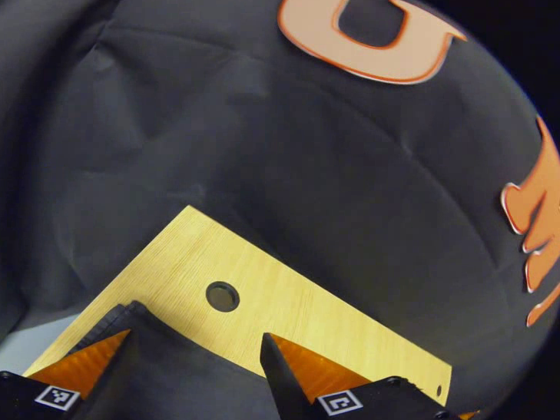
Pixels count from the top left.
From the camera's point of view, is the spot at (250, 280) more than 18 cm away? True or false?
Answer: true
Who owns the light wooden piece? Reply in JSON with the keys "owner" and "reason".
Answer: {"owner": null, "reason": "The photo can't show who owns the wooden piece."}
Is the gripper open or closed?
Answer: The gripper is open.
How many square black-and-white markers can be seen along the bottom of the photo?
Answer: Two markers
